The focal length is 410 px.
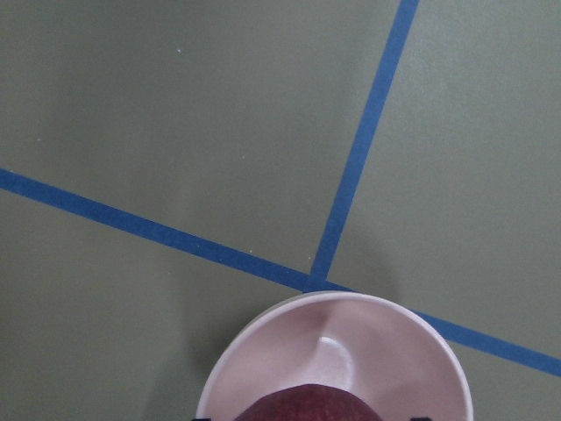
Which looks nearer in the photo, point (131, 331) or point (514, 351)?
point (131, 331)

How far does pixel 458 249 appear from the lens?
23.2cm

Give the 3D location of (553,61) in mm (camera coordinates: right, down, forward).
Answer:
(157, -87, 233)

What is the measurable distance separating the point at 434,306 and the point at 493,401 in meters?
0.068

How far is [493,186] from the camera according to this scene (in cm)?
23.3

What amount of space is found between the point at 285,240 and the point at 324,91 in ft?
0.277

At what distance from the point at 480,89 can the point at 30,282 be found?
0.875ft

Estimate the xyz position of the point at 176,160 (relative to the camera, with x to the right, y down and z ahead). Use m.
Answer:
(-0.055, -0.028, 0.217)

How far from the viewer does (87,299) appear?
0.704 feet

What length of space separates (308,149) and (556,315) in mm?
176

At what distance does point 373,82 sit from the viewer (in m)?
0.225

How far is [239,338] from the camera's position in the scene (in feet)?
0.580

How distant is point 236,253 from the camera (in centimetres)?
22.1

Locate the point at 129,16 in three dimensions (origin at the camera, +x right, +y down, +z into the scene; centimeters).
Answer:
(-7.9, -10.3, 21.3)

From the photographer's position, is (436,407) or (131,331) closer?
(436,407)

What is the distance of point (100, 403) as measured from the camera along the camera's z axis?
0.217m

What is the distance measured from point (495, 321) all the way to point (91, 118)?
25.1cm

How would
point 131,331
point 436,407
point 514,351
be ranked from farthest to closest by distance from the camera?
point 514,351 → point 131,331 → point 436,407

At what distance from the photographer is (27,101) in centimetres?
21.0

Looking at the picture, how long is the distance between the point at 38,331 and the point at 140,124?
0.122 meters

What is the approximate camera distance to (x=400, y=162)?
227mm

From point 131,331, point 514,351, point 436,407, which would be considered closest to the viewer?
point 436,407

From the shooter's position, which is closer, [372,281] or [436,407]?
[436,407]
